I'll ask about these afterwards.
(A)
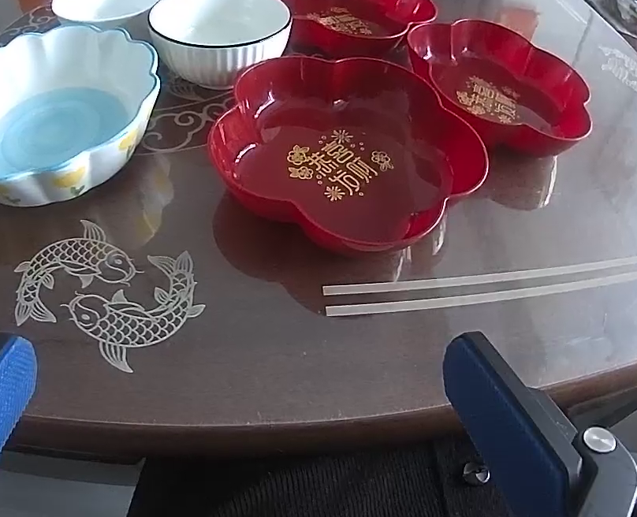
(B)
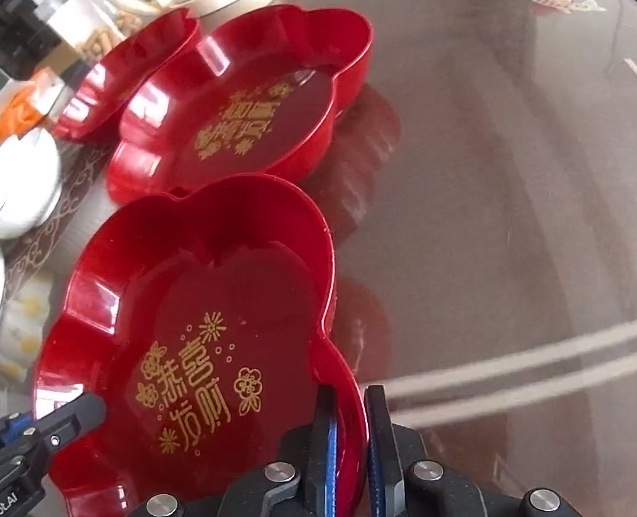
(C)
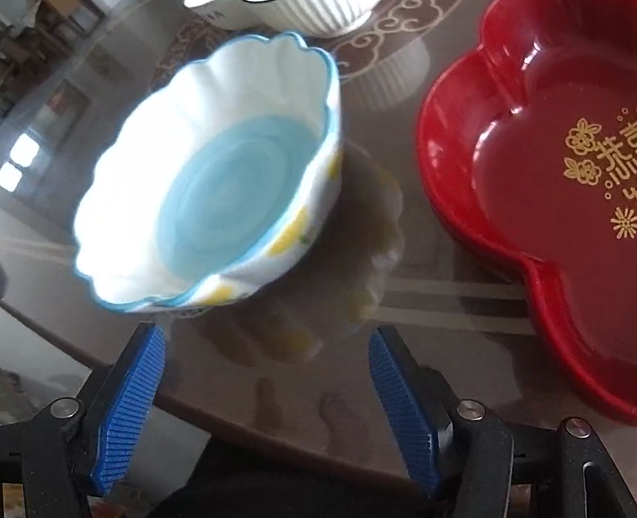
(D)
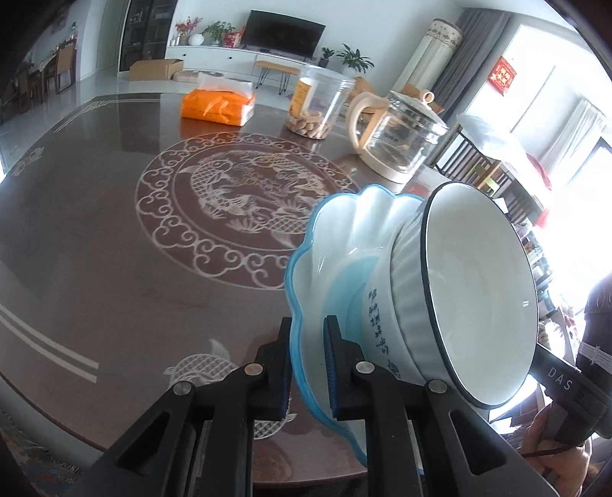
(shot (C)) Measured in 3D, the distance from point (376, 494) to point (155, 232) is 0.20 meters.
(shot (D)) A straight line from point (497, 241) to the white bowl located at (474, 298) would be 0.04 meters long.
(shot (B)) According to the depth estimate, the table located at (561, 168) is 0.15 meters from the camera.
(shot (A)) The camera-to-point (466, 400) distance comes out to 0.10 meters.
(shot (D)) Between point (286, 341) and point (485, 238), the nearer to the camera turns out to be point (286, 341).
